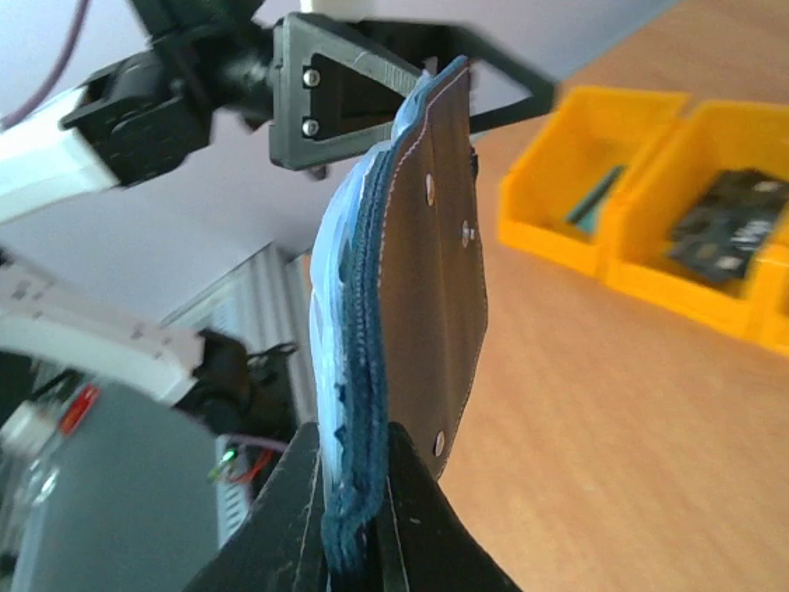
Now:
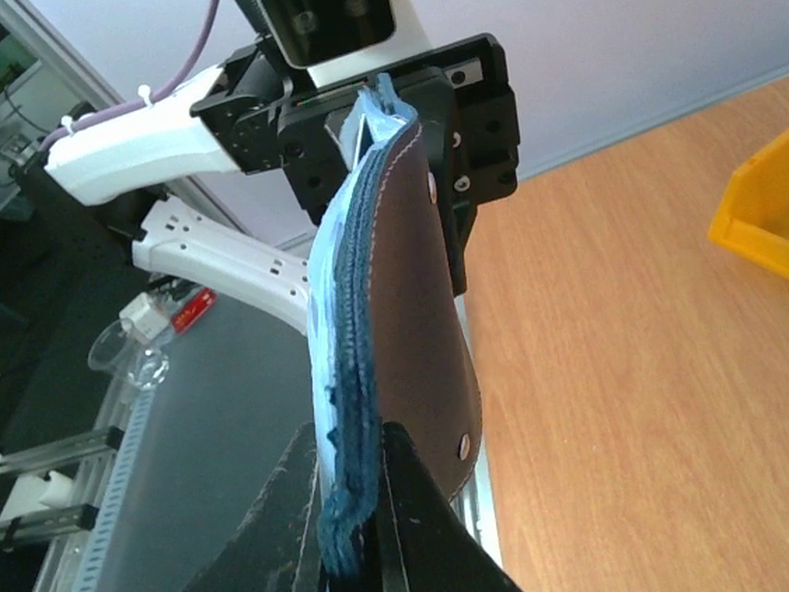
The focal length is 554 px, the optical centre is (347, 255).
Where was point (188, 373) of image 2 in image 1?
[80, 475]
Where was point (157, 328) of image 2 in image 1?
[44, 437]
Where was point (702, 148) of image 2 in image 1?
[494, 164]
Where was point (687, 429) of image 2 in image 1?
[507, 414]
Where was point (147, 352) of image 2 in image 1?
[34, 465]
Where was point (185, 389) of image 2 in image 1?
[77, 492]
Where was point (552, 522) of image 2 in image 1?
hidden
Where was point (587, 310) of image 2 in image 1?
hidden
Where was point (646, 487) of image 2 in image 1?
[482, 474]
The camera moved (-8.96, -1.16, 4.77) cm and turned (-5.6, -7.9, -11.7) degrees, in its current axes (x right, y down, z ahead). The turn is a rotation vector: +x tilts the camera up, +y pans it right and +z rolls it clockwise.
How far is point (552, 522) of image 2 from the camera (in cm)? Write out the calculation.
Same point in image 1: hidden, so can't triangulate
Depth by eye ≈ 45.2 cm
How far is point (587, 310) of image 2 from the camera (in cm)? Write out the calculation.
Same point in image 1: hidden, so can't triangulate
Depth by eye ≈ 55.7 cm
